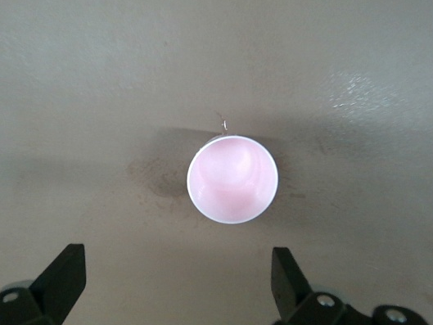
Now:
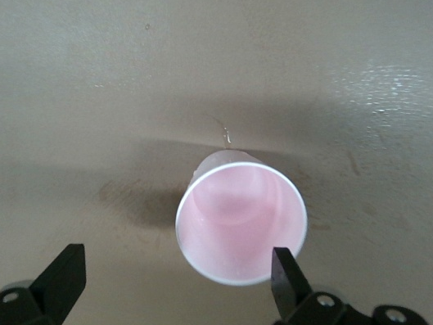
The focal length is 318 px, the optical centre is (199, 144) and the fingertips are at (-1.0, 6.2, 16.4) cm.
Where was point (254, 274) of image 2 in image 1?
[242, 218]
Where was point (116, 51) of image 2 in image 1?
[142, 61]
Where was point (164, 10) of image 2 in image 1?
[178, 31]
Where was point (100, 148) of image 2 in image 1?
[128, 134]
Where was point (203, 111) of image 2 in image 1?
[206, 105]
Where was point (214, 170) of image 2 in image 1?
[213, 142]
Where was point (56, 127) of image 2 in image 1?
[96, 118]
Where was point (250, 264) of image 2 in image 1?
[239, 212]
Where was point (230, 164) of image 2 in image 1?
[225, 137]
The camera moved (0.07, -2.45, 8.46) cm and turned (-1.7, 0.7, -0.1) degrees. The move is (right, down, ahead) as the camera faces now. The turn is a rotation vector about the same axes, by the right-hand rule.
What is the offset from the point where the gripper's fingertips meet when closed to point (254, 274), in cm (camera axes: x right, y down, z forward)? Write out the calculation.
Match in image 1: (242, 218)
Lens distortion: small
Corrected for the turn = (242, 218) rotated by (1.7, -0.7, 0.1) degrees = (238, 208)
Shift in y = 208 - 274 = -66 px
Pixels from centre = 208 - 144 = 64 px
Depth = (focal length × move down - pixels from centre × move ahead) / shift = (318 × (-2.45) - 64 × 8.46) / (-66) = (-779.1 - 541.44) / (-66) = -1320.54 / (-66) = 20.0 cm
Right of the camera = (x - centre x) × depth / focal length = (254 - 199) × 20.0 / 318 = 3.5 cm
Down from the camera = (y - centre y) × depth / focal length = (274 - 144) × 20.0 / 318 = 8.2 cm
Offset = (right, down, depth) - fingertips = (3.5, 8.2, 20.0) - (-1.0, 6.2, 16.4) = (4.5, 2.0, 3.6) cm
Between the fingers? no
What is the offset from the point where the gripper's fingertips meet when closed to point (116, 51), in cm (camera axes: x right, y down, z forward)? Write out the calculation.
Match in image 1: (142, 61)
Lens distortion: small
Corrected for the turn = (142, 61) rotated by (1.7, -0.7, 0.1) degrees = (138, 51)
Shift in x = 138 - 116 = 22 px
Pixels from centre = 138 - 199 = -61 px
Depth = (focal length × move right - pixels from centre × move ahead) / shift = (318 × 0.07 - (-61) × 8.46) / 22 = (22.26 - (-516.06)) / 22 = 538.32 / 22 = 24.5 cm
Right of the camera = (x - centre x) × depth / focal length = (116 - 199) × 24.5 / 318 = -6.4 cm
Down from the camera = (y - centre y) × depth / focal length = (51 - 144) × 24.5 / 318 = -7.2 cm
Offset = (right, down, depth) - fingertips = (-6.4, -7.2, 24.5) - (-1.0, 6.2, 16.4) = (-5.4, -13.4, 8.1) cm
Between the fingers? no
